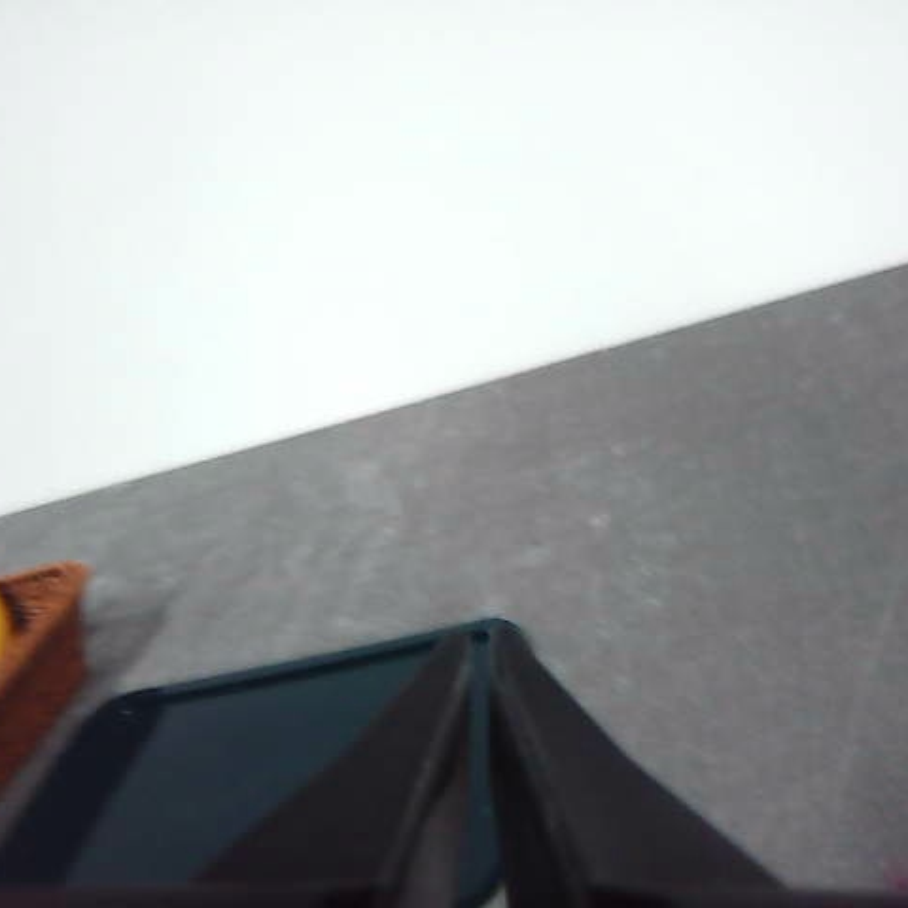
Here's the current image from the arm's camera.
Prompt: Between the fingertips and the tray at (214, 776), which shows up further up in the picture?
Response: In the picture, the fingertips appear further up.

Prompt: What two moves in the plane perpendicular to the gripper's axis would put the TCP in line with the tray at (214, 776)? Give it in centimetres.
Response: It's 12.8 centimetres left and 23.0 centimetres down.

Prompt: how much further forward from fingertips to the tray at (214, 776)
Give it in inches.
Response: Approx. 9.1 inches.

